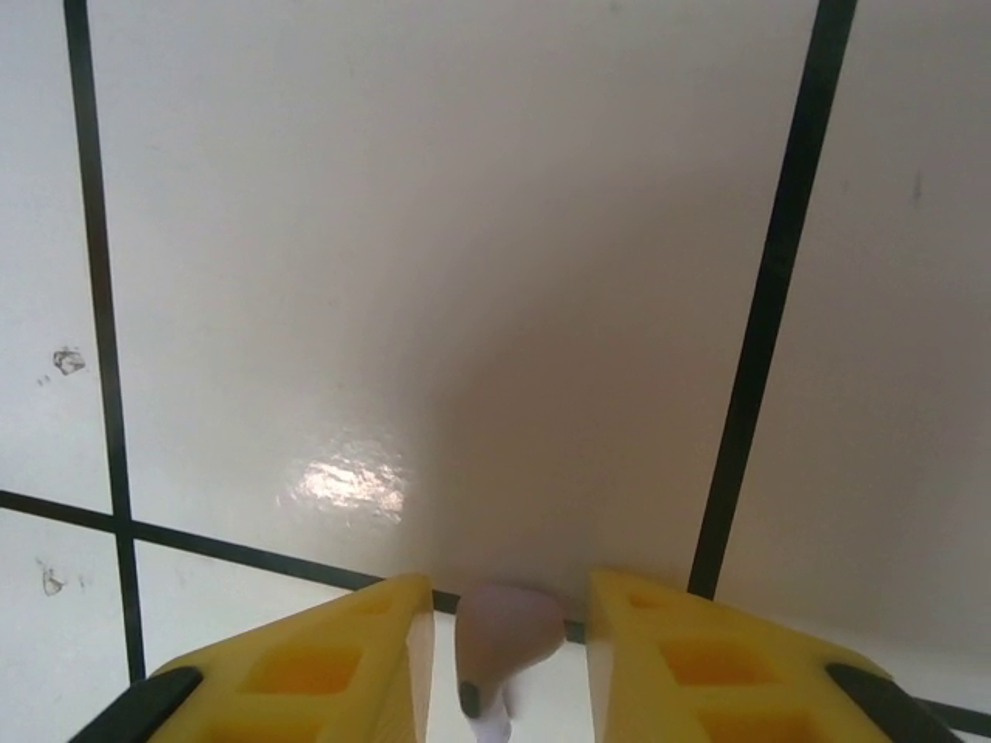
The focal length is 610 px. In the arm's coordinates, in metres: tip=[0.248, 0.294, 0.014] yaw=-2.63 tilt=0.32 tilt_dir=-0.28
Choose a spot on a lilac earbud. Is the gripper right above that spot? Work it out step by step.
Lilac earbud: at (511, 638)
Going straight down, the gripper lands at: (508, 603)
Offset right in the picture ~ 0.001 m
Offset up in the picture ~ -0.005 m
Picture right, in the arm's axes = (cos(yaw), sin(yaw)) = (cos(-2.63), sin(-2.63)) = (-0.872, -0.490)
Picture up, in the arm's axes = (-sin(yaw), cos(yaw)) = (0.490, -0.872)
Move = offset right * picture right + offset up * picture up = 0.001 * (-0.872, -0.490) + (-0.005) * (0.490, -0.872) = (-0.003, 0.004) m
New position = tip + move = (0.248, 0.294) + (-0.003, 0.004) = (0.245, 0.298) m
Distance to move = sqrt((-0.003)**2 + 0.004**2) = 0.005 m
Lined up (within 0.02 m)? 0.005 < 0.02, so yes
